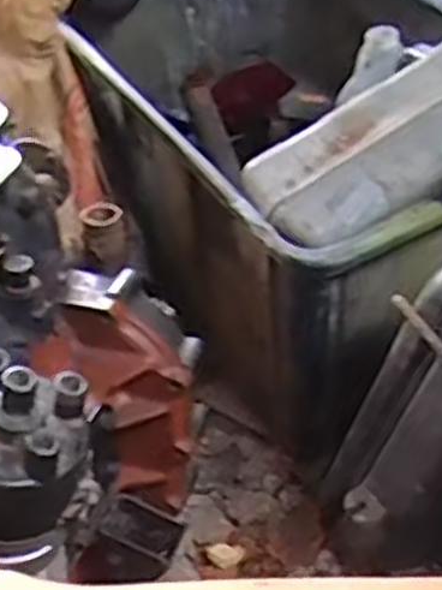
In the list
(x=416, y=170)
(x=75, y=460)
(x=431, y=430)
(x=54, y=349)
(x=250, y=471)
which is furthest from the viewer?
(x=250, y=471)

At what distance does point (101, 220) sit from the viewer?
28.24 inches

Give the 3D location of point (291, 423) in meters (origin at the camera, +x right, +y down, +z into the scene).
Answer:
(0.083, 0.152, 1.041)

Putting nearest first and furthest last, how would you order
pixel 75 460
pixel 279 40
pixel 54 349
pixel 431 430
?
pixel 75 460
pixel 54 349
pixel 431 430
pixel 279 40

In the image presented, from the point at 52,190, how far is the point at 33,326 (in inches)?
5.65

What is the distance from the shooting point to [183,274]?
116.5 cm

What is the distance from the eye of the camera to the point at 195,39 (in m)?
1.258

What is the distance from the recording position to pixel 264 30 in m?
1.285

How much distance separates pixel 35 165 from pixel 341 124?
11.11 inches

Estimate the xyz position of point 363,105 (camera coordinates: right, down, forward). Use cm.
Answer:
(13.2, -17.4, 85.1)

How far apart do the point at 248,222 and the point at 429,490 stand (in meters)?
0.301

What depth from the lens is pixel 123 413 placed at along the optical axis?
68.7 centimetres

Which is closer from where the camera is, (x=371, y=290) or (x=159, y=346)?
(x=159, y=346)

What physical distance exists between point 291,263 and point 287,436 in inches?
12.51

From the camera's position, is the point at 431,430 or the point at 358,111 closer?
the point at 431,430

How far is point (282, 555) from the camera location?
1.012 meters

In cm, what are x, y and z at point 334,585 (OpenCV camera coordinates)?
(4.4, 11.3, 33.8)

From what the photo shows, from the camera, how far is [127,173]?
3.751ft

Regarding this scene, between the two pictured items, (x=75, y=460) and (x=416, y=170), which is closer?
(x=75, y=460)

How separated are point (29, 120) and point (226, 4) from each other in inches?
15.67

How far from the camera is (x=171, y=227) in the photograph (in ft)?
3.620

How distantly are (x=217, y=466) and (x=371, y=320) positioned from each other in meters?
0.297

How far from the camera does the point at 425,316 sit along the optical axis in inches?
27.83
